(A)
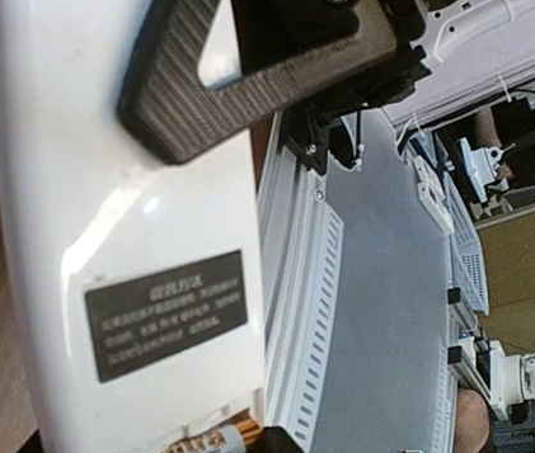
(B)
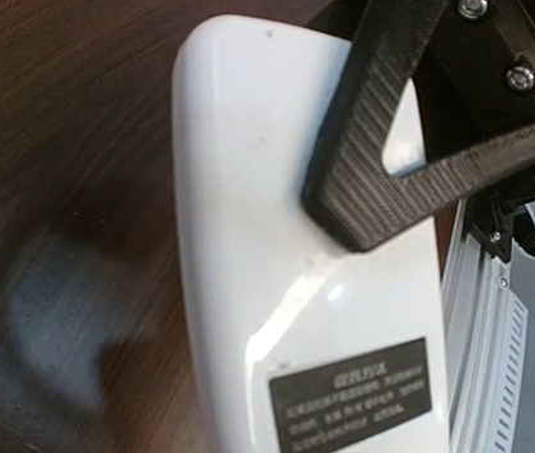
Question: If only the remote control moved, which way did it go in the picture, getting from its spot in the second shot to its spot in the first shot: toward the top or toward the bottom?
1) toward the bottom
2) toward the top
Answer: 2) toward the top

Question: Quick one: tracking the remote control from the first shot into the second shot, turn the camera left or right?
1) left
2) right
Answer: 2) right

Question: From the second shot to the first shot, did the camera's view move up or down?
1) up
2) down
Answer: 2) down

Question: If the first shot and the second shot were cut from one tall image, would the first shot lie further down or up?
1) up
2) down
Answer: 2) down

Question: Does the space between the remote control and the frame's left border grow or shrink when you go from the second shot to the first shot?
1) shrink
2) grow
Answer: 1) shrink

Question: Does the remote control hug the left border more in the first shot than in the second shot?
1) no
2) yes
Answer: 2) yes

